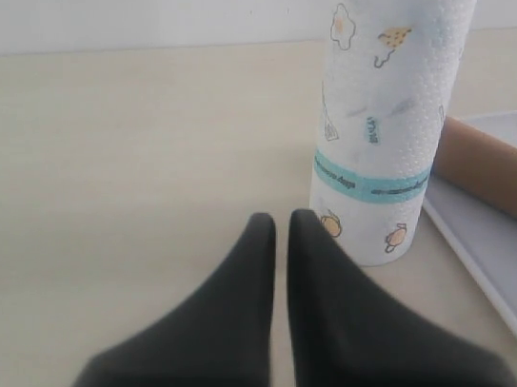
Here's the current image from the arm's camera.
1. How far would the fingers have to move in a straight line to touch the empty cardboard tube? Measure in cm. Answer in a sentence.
That's about 29.7 centimetres.
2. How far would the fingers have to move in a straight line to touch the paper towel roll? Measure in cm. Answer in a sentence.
That's about 17.0 centimetres.
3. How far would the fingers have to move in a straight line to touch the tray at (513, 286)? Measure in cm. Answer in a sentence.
That's about 26.7 centimetres.
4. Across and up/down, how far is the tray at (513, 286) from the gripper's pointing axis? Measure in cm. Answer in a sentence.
Move the gripper 15.7 centimetres right and 13.5 centimetres down.
